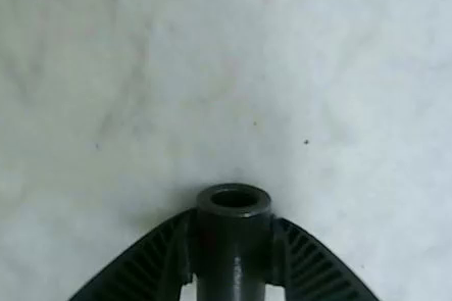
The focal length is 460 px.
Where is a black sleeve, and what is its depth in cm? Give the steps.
Location: (233, 271)
Opposite edges: (195, 258), (274, 260)
Apparent size = sqrt((274 - 195)^2 + (260 - 258)^2) = 79 px
True size ≈ 1.9 cm
Distance = focal length * true size / apparent size = 460 * 1.9 / 79 = 11.1 cm
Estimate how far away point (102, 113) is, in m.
0.112
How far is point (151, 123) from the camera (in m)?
0.113
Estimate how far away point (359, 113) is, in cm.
11.3
